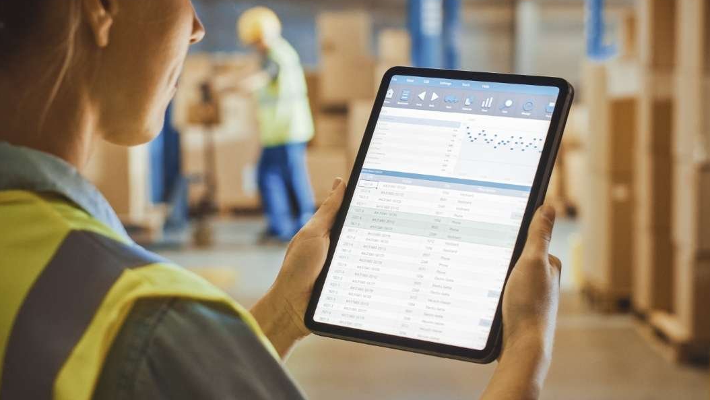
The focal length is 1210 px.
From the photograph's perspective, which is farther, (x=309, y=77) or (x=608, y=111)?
(x=309, y=77)

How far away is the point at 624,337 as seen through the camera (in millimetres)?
6898

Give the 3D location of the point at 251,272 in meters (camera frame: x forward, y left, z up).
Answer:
(8.97, 0.77, -0.53)

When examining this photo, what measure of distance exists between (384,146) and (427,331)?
248mm

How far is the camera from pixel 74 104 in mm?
1054

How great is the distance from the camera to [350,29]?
38.9 ft

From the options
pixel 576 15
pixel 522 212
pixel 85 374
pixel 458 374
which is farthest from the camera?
pixel 576 15

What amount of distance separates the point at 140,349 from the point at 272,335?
1.87 feet

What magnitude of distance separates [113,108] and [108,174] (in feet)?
28.1

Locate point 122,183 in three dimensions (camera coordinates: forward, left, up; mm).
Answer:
(9529, 1831, 133)

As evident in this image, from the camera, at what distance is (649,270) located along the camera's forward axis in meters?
6.84

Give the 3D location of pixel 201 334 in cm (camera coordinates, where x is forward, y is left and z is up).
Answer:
(86, 11, -10)

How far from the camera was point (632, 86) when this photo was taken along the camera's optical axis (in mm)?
7469

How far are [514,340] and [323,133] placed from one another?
35.8 feet

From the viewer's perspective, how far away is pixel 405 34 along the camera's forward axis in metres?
12.1

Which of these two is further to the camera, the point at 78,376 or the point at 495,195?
the point at 495,195

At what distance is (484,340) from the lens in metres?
1.26

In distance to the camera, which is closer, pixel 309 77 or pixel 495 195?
pixel 495 195

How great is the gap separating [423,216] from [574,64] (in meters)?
15.2

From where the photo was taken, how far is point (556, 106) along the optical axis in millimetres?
1374

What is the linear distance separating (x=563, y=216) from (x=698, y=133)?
6.54m

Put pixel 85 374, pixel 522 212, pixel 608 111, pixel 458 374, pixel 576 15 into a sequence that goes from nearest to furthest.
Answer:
1. pixel 85 374
2. pixel 522 212
3. pixel 458 374
4. pixel 608 111
5. pixel 576 15

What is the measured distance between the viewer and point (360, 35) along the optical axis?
1193 cm
